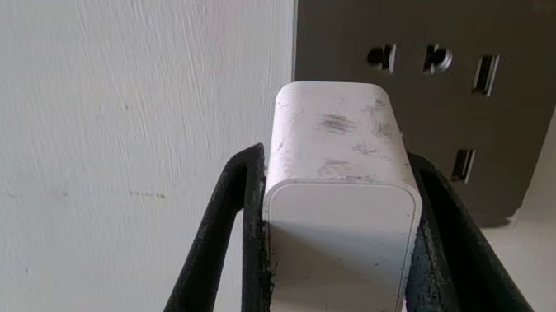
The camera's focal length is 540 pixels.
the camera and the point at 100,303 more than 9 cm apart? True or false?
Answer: True
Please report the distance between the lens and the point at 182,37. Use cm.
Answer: 17 cm
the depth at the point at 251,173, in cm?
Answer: 12 cm
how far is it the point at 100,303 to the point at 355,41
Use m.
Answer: 0.15 m
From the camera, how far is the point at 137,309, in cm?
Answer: 23 cm
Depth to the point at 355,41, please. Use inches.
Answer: 6 in
